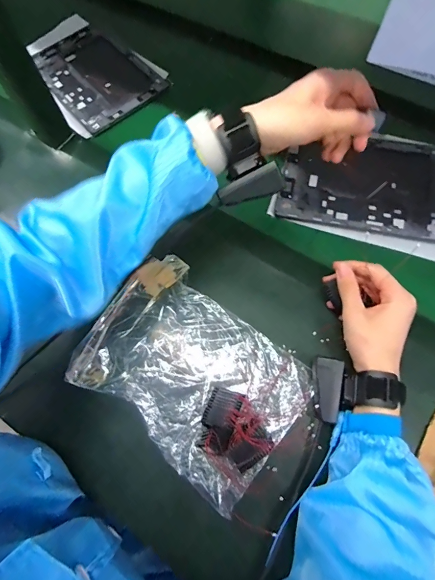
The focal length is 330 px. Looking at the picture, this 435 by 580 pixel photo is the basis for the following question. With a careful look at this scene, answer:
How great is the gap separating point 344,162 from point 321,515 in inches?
18.62

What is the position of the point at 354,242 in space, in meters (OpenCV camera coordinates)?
(0.193, -0.067, 0.462)

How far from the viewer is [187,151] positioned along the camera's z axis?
0.294 meters

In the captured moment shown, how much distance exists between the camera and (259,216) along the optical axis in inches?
18.99

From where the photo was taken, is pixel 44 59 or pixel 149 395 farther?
pixel 44 59

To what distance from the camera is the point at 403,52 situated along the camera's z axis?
43.1cm

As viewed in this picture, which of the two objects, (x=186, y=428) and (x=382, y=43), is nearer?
(x=186, y=428)

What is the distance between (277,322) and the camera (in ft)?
1.448

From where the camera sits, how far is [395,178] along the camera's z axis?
0.497 metres

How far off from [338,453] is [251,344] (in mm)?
150

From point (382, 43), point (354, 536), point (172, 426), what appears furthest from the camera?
point (382, 43)

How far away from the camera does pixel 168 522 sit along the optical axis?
413mm

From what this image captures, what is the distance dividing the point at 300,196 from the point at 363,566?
43.0 centimetres

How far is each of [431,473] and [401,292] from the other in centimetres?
19.7

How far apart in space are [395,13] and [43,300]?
54.2 centimetres

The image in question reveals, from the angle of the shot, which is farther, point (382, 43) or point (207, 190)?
point (382, 43)

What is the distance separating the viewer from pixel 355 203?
0.486 metres

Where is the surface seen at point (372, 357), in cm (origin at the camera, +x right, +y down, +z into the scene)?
(16.1, 7.1, 34.2)

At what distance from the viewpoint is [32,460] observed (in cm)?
29.4

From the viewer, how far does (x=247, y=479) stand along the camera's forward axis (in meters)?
0.369

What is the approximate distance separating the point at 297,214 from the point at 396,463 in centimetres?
32.8

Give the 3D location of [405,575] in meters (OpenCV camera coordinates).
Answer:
(0.153, 0.232, 0.266)

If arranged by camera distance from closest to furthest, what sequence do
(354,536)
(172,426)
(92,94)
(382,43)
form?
1. (354,536)
2. (172,426)
3. (382,43)
4. (92,94)
